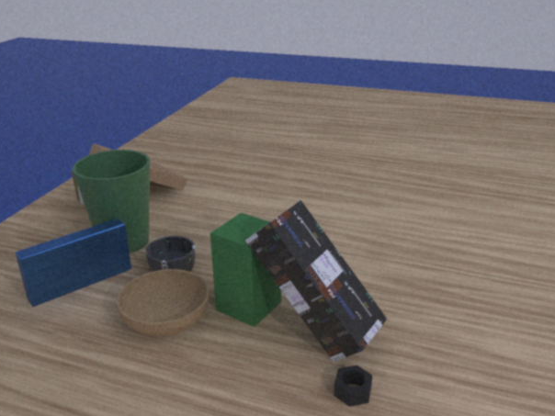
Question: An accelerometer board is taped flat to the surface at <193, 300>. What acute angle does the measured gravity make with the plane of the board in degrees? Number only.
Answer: 90

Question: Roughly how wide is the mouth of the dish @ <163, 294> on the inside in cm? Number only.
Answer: 7.6

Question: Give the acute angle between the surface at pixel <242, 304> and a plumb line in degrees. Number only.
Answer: 0

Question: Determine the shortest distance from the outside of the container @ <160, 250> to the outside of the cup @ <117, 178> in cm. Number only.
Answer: 2.4

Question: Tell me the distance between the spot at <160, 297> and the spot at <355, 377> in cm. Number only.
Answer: 19.5

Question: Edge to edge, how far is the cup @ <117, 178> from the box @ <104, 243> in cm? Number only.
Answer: 1.0

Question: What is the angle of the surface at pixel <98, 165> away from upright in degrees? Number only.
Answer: 7

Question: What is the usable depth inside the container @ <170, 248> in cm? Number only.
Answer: 1.6

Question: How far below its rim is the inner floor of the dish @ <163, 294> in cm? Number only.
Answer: 1.6

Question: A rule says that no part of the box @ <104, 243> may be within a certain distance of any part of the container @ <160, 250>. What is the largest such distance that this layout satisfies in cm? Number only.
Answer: 1.6

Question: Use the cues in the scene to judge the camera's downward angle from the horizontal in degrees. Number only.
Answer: 28

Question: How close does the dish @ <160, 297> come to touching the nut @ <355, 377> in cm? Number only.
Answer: 12.8

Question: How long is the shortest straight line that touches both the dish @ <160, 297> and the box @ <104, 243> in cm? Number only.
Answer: 4.5

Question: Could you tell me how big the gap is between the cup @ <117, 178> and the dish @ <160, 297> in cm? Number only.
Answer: 7.3

